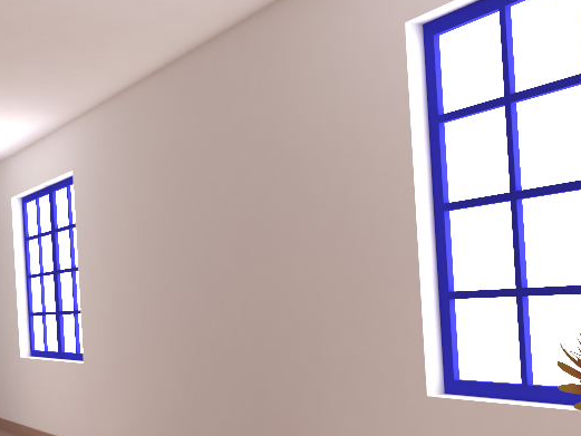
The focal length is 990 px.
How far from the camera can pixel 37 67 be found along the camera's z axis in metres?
5.60

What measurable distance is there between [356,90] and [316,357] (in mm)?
1194

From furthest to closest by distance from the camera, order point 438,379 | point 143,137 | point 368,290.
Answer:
1. point 143,137
2. point 368,290
3. point 438,379

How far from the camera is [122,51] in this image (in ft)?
17.7

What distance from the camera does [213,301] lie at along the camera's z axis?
532 cm

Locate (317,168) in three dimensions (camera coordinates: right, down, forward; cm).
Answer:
(12, -22, 443)

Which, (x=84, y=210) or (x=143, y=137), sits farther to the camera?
(x=84, y=210)

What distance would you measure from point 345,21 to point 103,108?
289cm

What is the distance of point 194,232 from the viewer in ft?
18.1

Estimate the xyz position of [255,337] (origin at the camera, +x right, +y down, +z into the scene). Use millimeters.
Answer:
(-173, 598, 4926)

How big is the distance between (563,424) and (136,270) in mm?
3589

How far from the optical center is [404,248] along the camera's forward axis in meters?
3.90

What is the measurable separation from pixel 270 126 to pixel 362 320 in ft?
3.77

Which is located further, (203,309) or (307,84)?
(203,309)

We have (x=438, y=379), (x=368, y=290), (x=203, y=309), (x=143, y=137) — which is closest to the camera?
(x=438, y=379)

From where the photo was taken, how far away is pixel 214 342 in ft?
17.5

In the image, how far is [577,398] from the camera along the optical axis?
10.7 ft

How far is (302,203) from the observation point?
14.9 feet

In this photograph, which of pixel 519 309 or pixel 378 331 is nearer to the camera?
pixel 519 309

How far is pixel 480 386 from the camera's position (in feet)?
12.0

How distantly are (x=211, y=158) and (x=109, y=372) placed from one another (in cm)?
212

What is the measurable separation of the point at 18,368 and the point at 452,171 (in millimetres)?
5869

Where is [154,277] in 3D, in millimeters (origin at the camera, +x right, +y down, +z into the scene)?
(-833, 361, 6010)
